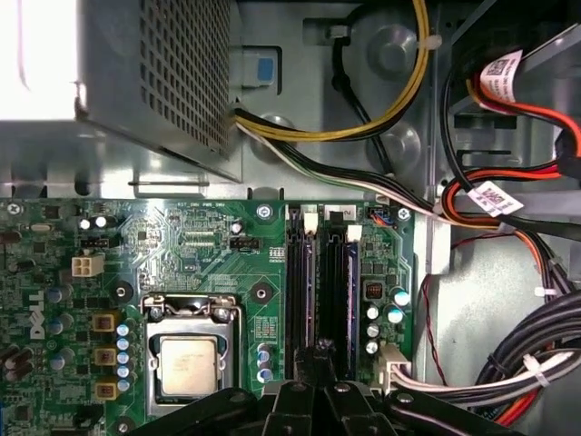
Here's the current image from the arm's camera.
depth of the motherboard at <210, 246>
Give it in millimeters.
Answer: 190 mm
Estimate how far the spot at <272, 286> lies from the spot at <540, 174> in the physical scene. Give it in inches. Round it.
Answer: 5 in
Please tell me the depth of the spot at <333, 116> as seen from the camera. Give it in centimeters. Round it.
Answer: 20 cm
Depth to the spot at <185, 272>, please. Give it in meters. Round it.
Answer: 0.19 m
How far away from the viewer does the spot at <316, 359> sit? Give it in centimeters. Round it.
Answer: 13 cm
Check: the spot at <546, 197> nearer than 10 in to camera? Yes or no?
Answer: Yes
